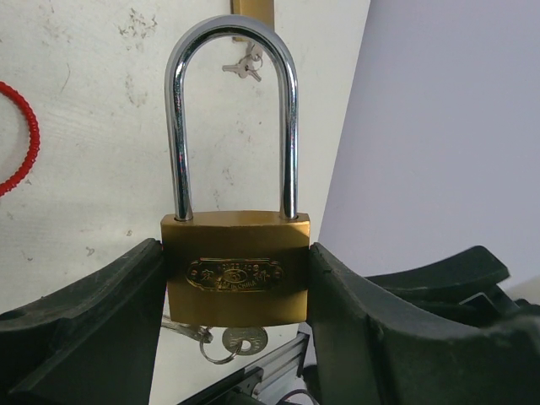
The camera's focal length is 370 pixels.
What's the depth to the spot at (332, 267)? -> 11.1 cm
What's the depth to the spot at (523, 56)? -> 66.8 cm
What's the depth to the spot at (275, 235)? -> 12.9 cm
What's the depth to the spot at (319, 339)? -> 11.3 cm
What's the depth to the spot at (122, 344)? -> 9.1 cm
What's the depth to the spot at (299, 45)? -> 49.8 cm
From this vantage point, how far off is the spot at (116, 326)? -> 8.6 cm
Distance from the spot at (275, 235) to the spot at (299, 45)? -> 43.3 cm
